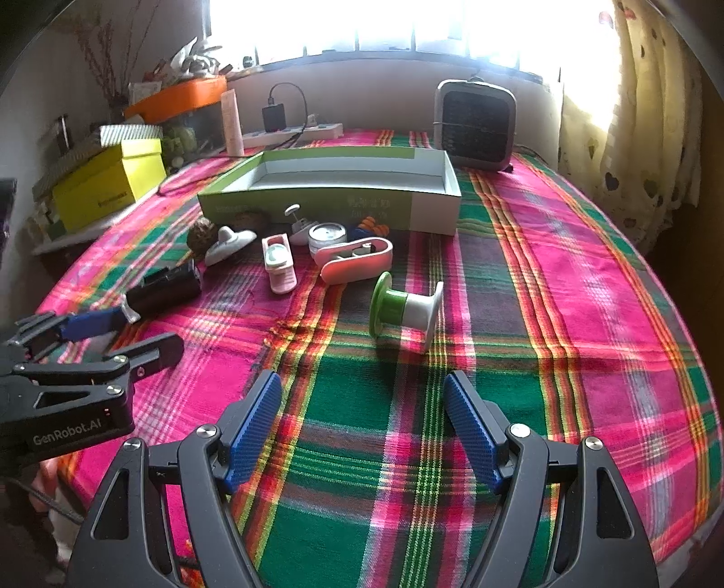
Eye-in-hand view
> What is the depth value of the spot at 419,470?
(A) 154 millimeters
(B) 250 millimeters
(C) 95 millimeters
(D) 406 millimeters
C
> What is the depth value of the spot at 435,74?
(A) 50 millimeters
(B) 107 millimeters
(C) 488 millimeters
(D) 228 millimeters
C
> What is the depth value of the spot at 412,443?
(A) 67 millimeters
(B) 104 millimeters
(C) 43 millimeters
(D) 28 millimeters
B
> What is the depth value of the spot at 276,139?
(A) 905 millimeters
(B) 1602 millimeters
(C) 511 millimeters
C
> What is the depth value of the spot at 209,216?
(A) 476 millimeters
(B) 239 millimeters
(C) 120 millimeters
B
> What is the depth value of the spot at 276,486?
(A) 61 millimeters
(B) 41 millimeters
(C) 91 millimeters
C
